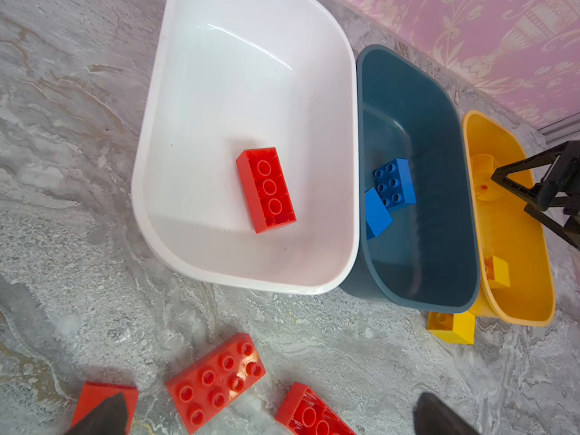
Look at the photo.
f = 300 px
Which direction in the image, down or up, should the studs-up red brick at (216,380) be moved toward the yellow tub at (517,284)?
Up
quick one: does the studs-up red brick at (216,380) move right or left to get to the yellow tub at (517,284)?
Right
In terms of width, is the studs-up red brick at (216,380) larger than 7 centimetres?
No
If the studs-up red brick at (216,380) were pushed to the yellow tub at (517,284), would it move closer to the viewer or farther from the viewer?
Farther
